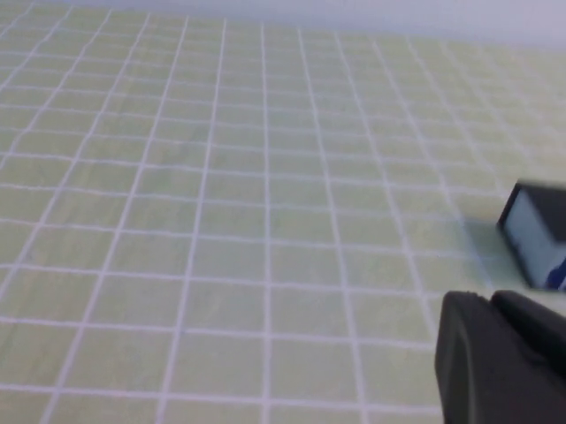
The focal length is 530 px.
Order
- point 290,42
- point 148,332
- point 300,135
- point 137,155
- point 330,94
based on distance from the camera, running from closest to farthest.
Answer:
point 148,332 < point 137,155 < point 300,135 < point 330,94 < point 290,42

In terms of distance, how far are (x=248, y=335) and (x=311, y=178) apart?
0.17m

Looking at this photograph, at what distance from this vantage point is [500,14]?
717 mm

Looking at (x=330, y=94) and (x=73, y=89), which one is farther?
(x=330, y=94)

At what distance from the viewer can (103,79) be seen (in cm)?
50.5

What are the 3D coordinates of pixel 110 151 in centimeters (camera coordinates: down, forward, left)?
(-5.1, 40.5, 12.8)

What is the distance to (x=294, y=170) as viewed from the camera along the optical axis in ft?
1.38

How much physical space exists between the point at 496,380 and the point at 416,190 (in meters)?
0.35

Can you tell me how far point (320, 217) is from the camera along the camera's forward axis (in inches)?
14.67

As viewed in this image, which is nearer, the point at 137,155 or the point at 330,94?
the point at 137,155

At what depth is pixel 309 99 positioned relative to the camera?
52.9cm

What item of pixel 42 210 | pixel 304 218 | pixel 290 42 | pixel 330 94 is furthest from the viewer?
pixel 290 42

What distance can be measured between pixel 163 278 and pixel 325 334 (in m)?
0.10

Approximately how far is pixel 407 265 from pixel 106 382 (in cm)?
19.3

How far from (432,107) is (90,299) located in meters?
0.40

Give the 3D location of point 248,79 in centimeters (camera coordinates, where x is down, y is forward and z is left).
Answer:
(-14.5, 55.0, 3.2)

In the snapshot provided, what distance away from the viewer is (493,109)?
1.854ft

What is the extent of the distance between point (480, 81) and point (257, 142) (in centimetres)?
32.4

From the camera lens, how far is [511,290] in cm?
32.7

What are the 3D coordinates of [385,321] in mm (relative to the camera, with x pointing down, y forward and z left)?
(57, 299, -59)

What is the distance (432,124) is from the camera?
0.52 m

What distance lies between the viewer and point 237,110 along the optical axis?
49.0 cm
